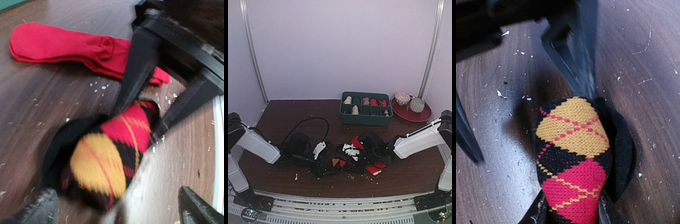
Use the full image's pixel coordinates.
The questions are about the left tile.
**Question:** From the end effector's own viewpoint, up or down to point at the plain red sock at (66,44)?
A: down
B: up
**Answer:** B

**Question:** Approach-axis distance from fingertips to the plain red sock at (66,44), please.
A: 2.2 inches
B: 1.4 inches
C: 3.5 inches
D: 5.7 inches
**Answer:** D

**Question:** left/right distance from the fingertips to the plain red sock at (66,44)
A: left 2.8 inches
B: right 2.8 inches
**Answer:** A

